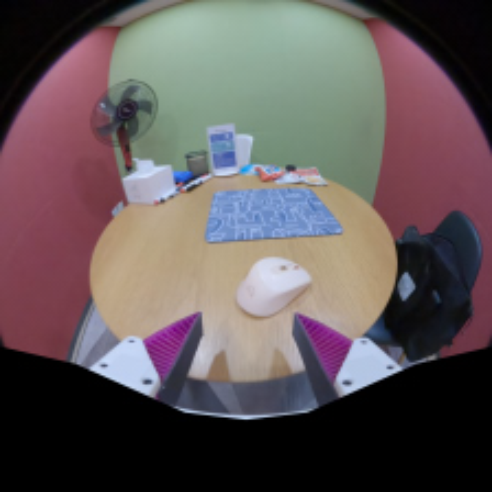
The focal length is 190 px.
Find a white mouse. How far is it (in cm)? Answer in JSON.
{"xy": [275, 286], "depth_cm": 23.7}
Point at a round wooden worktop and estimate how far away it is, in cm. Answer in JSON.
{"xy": [154, 264], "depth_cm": 33.3}
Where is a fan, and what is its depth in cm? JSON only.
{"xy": [128, 110], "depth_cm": 69.9}
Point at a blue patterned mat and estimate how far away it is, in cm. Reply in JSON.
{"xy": [275, 214], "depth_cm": 45.0}
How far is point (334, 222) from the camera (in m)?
0.415
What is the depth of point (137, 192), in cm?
53.7
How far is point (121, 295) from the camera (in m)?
0.272
